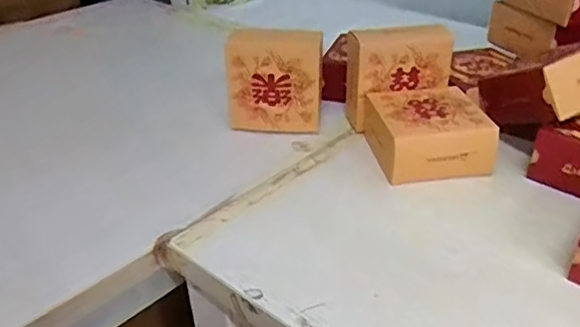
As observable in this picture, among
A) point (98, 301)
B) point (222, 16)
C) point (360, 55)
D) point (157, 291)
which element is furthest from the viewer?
point (222, 16)

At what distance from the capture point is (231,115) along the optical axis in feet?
2.080

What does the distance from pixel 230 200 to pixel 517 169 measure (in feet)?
0.936

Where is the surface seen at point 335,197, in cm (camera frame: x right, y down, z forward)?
(4.3, 3.2, 52.2)

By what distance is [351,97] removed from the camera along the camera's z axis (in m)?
0.622

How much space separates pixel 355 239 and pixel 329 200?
58 millimetres

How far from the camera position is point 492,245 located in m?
0.456

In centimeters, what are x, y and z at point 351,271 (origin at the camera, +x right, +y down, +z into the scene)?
(4.8, 8.5, 43.6)

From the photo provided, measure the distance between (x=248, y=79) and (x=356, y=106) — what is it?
0.400 ft

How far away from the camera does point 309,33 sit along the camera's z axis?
1.958 ft

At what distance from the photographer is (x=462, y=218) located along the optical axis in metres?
0.490

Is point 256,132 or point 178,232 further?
point 256,132

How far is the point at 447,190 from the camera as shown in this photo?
1.725ft

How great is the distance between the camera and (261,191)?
52.9 centimetres

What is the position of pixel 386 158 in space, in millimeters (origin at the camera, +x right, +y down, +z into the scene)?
(92, -5, 532)

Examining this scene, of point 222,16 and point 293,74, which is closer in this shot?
point 293,74

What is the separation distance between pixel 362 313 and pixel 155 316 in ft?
1.058

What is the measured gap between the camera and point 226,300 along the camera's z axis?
44.4 cm

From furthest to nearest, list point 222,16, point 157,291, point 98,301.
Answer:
1. point 222,16
2. point 157,291
3. point 98,301

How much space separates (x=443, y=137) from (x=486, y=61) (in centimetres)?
21.6

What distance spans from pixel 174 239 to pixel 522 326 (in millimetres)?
274

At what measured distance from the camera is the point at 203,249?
0.455 metres
